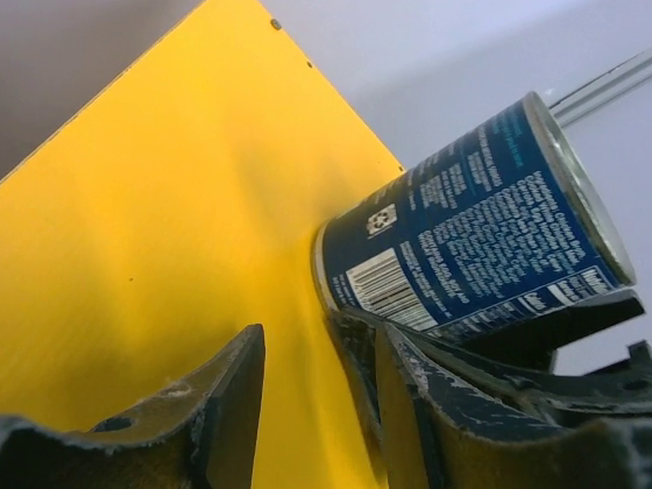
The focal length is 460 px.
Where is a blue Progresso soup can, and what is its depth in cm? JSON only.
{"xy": [489, 238], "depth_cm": 15.1}
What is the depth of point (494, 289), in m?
0.157
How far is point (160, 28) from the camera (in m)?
0.310
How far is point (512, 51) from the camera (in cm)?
47.6
